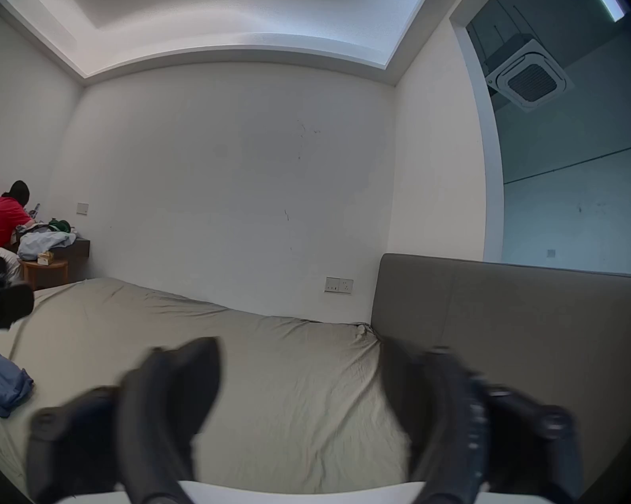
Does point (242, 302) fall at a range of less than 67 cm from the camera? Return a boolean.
false

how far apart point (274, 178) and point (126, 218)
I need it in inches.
around 45.8 in

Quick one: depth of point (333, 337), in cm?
around 118.3 cm

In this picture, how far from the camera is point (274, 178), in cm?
around 137.0 cm

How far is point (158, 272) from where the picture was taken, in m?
around 1.301 m

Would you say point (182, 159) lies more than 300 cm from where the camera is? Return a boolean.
false

